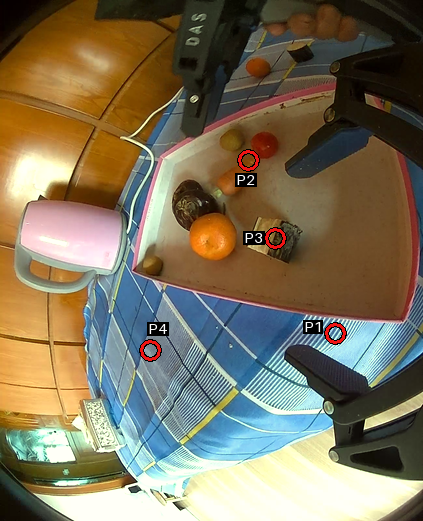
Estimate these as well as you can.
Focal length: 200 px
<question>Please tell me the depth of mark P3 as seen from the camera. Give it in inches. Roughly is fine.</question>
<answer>around 5 in</answer>
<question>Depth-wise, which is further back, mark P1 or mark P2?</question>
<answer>mark P2</answer>
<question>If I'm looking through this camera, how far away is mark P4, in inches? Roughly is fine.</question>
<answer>around 10 in</answer>
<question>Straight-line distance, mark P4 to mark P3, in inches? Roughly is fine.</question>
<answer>around 10 in</answer>
